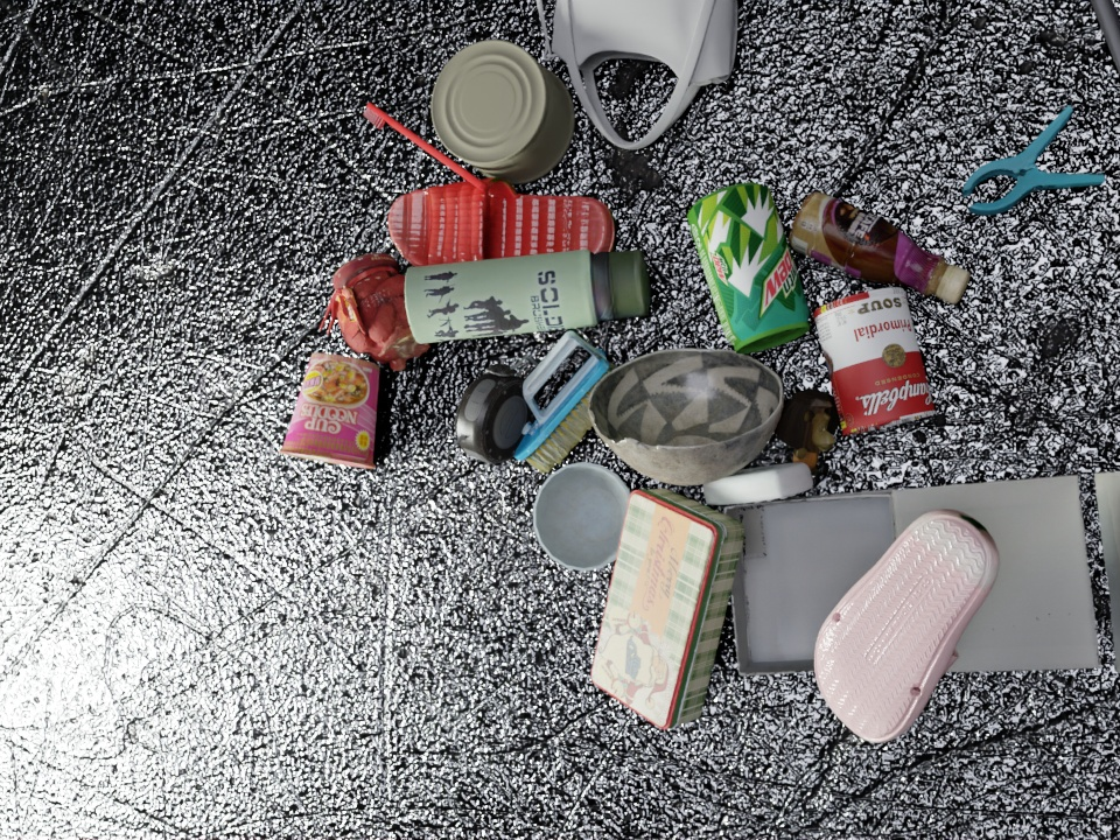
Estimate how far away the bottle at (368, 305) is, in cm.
110.3
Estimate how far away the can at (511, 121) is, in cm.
108.5
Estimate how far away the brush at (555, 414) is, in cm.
105.8
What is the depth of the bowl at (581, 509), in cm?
106.5
